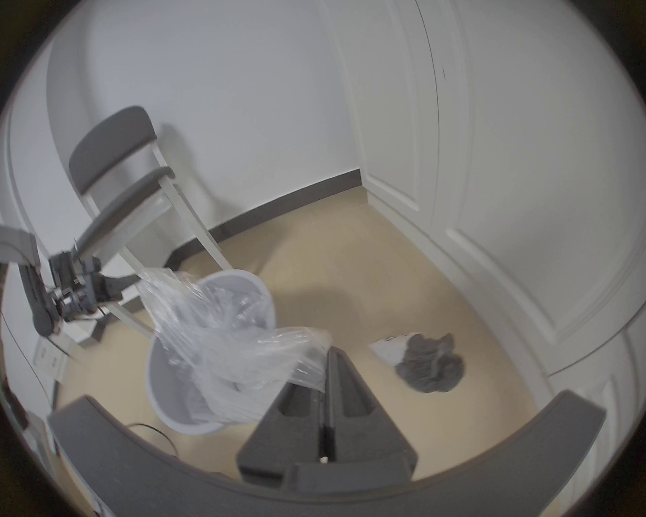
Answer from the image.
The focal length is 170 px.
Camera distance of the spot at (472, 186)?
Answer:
0.220 m
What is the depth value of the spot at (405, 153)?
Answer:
0.348 m
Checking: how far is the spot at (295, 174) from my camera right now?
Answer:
0.775 m
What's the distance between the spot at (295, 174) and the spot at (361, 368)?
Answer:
0.807 m
